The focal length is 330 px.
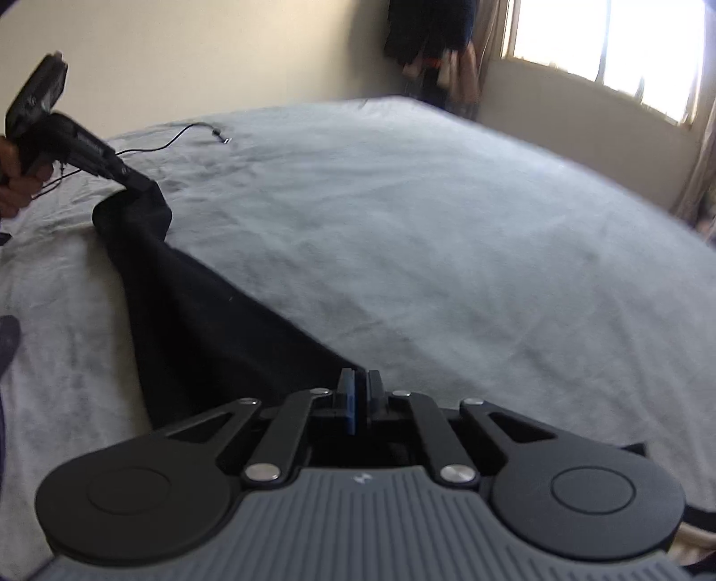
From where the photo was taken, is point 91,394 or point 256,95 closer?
point 91,394

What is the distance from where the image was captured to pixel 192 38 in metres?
1.026

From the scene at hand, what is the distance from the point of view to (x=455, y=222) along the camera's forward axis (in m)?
0.336

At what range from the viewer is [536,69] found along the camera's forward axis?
1.540 metres

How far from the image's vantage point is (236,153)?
19.69 inches

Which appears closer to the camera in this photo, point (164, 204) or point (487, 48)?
point (164, 204)

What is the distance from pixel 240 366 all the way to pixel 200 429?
0.073 metres

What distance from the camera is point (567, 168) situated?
0.738 meters

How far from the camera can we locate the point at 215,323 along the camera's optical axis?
160 millimetres

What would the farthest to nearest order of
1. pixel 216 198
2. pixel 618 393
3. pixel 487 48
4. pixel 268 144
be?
pixel 487 48 → pixel 268 144 → pixel 216 198 → pixel 618 393

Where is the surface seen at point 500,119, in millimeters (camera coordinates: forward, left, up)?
(1877, -947, 1192)

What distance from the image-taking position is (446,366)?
0.180 metres

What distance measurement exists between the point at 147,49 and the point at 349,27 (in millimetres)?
1220

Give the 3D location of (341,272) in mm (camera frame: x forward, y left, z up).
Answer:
(241, 14, 17)

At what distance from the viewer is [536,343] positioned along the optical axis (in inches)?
7.87

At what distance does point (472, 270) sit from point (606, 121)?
208.1 cm

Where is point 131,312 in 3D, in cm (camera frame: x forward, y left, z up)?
(16.7, 13.8, -1.0)

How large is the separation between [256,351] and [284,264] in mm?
102

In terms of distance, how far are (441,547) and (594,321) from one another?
0.261 meters

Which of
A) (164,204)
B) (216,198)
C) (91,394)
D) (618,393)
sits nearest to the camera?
(91,394)

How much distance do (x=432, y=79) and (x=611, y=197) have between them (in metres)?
1.768

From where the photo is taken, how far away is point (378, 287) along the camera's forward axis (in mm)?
232

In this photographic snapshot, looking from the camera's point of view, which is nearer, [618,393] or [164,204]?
[618,393]
